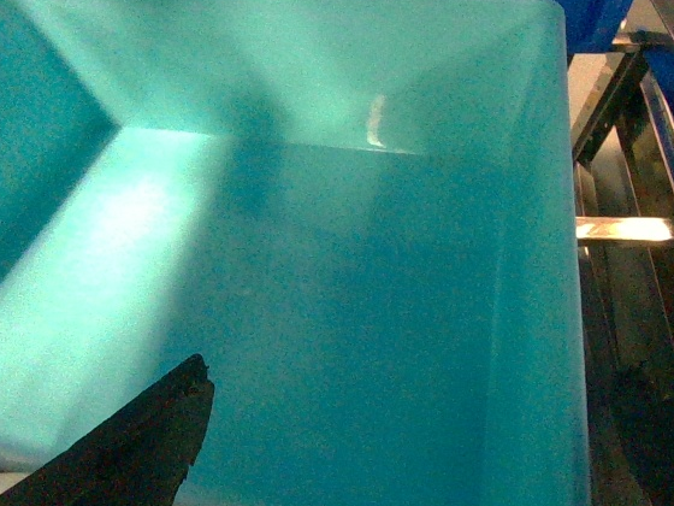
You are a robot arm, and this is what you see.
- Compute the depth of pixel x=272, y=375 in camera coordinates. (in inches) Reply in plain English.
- Pixel x=272, y=375 appears at a camera distance of 9.3 inches.
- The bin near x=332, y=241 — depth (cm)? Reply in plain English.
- Measured from the camera, the bin near x=332, y=241 is 29.5 centimetres away.
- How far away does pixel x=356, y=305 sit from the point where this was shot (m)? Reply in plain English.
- The camera sees pixel x=356, y=305 at a depth of 0.259 metres.
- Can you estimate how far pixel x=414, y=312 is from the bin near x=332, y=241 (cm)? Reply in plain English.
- In the real scene, the bin near x=332, y=241 and pixel x=414, y=312 are separated by 7.2 centimetres, point to point.
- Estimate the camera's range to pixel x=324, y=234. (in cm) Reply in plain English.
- From the lens, pixel x=324, y=234 is about 30.3 centimetres away.
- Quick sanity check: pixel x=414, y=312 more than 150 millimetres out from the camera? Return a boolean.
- True
